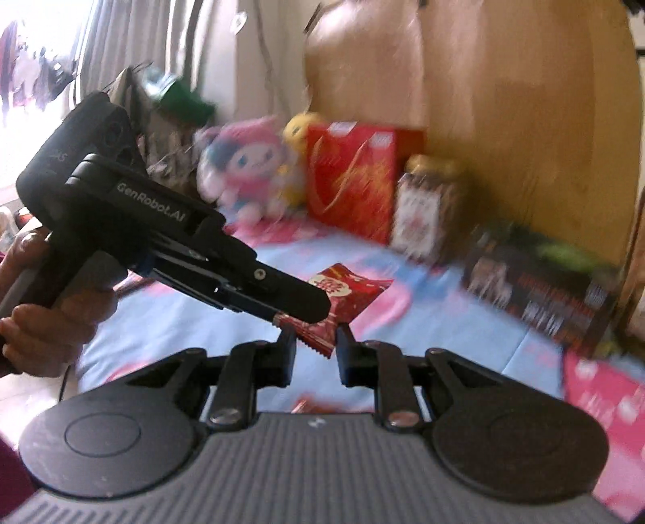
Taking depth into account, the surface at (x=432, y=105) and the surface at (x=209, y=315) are 0.500 meters apart.
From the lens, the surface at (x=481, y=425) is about 0.048 meters away.
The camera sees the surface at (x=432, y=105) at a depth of 0.467 meters.
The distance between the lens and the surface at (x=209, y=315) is 0.288 meters.
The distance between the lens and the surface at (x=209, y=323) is 0.276 meters.
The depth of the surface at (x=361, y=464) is 0.043 meters.
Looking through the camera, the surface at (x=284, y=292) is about 0.123 meters away.
